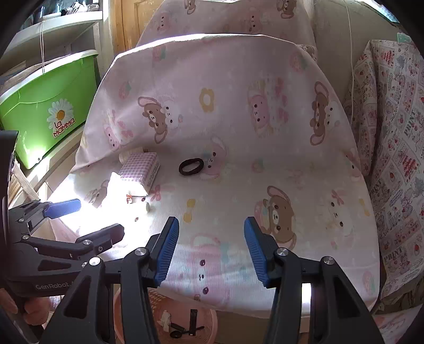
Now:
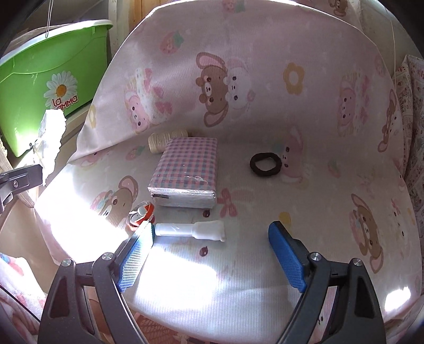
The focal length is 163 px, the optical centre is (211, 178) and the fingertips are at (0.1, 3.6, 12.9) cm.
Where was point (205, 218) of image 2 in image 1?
[142, 201]
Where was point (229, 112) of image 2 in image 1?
[168, 132]
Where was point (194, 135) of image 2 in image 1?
[147, 150]
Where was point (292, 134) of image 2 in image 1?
[215, 142]
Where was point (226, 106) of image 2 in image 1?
[166, 128]
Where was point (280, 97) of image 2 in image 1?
[199, 116]
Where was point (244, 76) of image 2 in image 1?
[174, 105]
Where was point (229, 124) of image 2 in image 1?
[169, 140]
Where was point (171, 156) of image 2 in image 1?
[126, 166]
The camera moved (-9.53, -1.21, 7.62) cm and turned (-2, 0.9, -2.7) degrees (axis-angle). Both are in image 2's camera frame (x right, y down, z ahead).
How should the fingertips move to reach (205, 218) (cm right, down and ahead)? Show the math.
Match in image 1: (142, 201)
Lens distortion: too large to triangulate
Depth ≈ 13.2 cm
Right of the camera = (x - centre x) * depth / focal length = (205 - 211) * 13.2 / 163 = -0.5 cm
Down from the camera = (y - centre y) * depth / focal length = (218 - 178) * 13.2 / 163 = 3.2 cm
From the fingertips = (right, down, depth) - fingertips = (-0.5, 3.2, 13.2) - (0.1, 3.6, 12.9) = (-0.6, -0.4, 0.3) cm
Between the fingers? yes
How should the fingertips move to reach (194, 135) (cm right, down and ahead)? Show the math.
Match in image 1: (147, 150)
Lens distortion: too large to triangulate
Depth ≈ 20.3 cm
Right of the camera ≈ -2.2 cm
Down from the camera ≈ -5.6 cm
From the fingertips = (right, down, depth) - fingertips = (-2.2, -5.6, 20.3) - (0.1, 3.6, 12.9) = (-2.3, -9.2, 7.4) cm
Between the fingers? no
